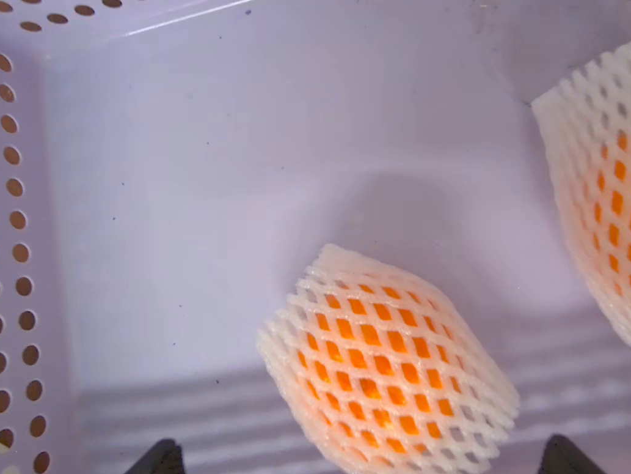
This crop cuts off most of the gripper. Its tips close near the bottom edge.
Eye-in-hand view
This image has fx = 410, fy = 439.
Question: How much must you move, and which ways, to put your fingers on the white basket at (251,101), in inches? Number only. Positive means right and down and forward.
Answer: (-2.2, -1.9, 5.7)

